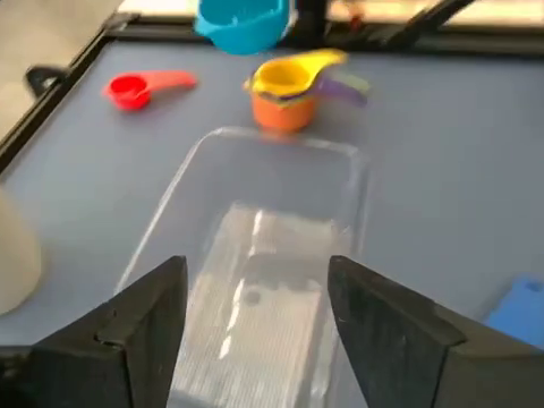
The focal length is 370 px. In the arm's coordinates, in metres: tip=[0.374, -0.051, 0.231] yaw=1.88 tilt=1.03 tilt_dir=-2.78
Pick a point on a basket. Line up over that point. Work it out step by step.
Basket: at (255, 245)
Spot straight below the gripper: below the picture
Error right in the picture ≈ 0.001 m
Error up in the picture ≈ 0.153 m
Picture right, in the arm's axes = (cos(yaw), sin(yaw)) = (cos(1.88), sin(1.88)) = (-0.304, 0.953)
Picture up, in the arm's axes = (-sin(yaw), cos(yaw)) = (-0.953, -0.304)
Move = error right × picture right + error up × picture up = 0.001 × (-0.304, 0.953) + 0.153 × (-0.953, -0.304) = (-0.146, -0.046) m
Target = tip + move = (0.374, -0.051) + (-0.146, -0.046) = (0.228, -0.097) m
Distance to move = √((-0.146)² + (-0.046)²) = 0.153 m
Already lined up (within 0.02 m)? 0.153 ≥ 0.02, so no
